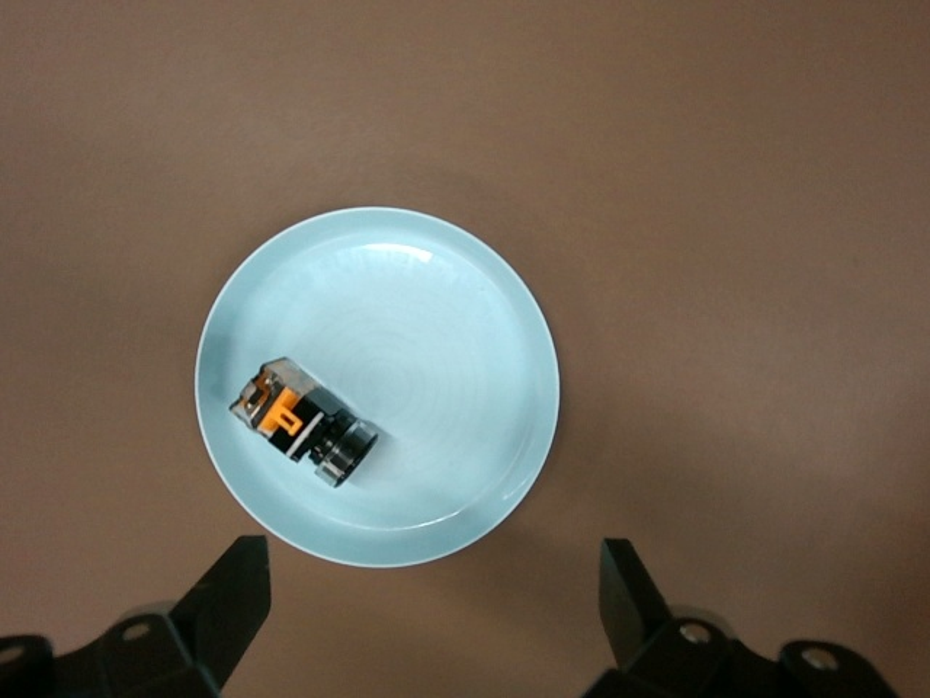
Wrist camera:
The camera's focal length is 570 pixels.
**Teleop question: on the wrist feed, do I drive up or down to aim at the white plate @ x=393, y=304?**
up

**what sideways move puts the gripper in line with the white plate @ x=393, y=304, in cm?**
left 3.0 centimetres

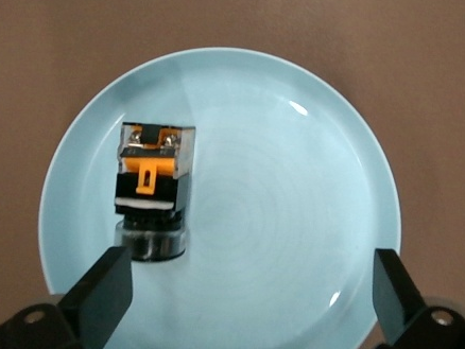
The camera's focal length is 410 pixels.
**what sideways move puts the gripper in line with the blue dish @ x=292, y=207, in cm?**
right 1.8 centimetres

